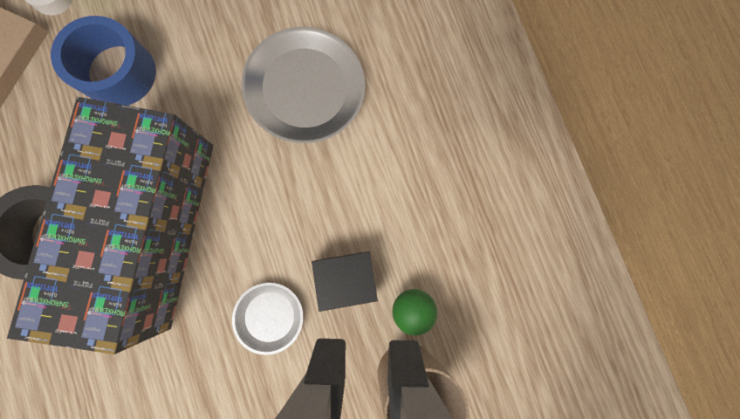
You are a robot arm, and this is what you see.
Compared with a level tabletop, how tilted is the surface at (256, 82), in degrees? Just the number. 23
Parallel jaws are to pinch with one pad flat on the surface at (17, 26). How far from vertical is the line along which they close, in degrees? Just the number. 0
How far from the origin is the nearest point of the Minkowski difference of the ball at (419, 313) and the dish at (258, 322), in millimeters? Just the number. 113
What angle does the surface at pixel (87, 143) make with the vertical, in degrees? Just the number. 90
